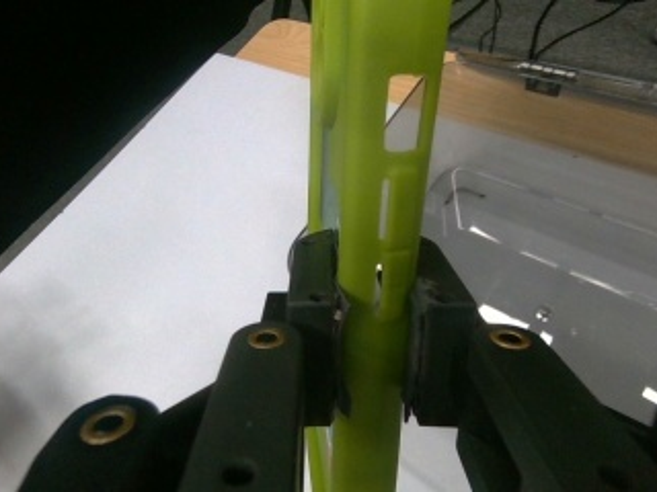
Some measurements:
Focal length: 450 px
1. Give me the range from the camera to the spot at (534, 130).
roughly 13.9 inches
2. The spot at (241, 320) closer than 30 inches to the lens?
yes
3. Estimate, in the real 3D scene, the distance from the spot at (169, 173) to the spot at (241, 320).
roughly 7.4 inches
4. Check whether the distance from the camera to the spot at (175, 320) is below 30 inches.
yes
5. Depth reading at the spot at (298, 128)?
roughly 16.5 inches
